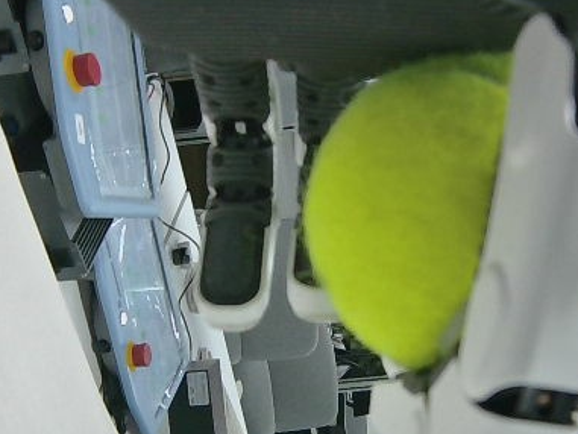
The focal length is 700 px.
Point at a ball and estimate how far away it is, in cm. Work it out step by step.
Location: (402, 176)
Edge pixels: (371, 347), (422, 63)
Apparent size = √((422 − 371)² + (347 − 63)²) = 289 px
Actual size ≈ 4.7 cm
Depth = focal length × actual size ÷ apparent size = 700 × 4.7 ÷ 289 = 11.4 cm
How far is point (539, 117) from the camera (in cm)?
8.0
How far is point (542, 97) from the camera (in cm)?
8.0
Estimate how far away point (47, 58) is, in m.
0.59
